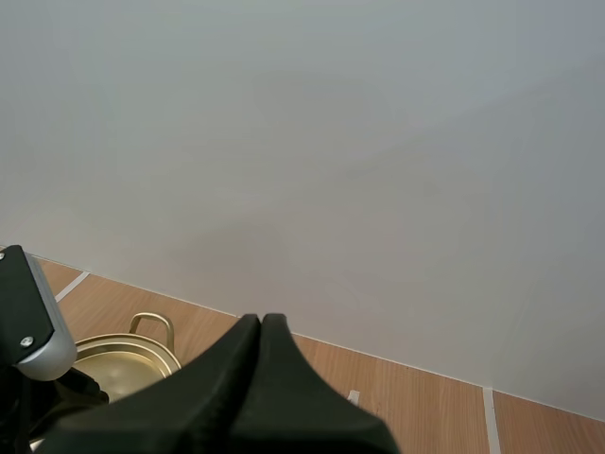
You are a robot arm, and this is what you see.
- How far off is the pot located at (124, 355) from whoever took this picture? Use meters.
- Looks like 0.396 m.
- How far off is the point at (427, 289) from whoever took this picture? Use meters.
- Looks like 0.399 m.
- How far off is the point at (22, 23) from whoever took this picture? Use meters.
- Looks like 0.348 m.
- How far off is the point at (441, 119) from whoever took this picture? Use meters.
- Looks like 0.288 m.
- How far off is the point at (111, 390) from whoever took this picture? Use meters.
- Looks like 0.358 m.
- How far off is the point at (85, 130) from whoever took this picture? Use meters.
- Looks like 0.408 m.
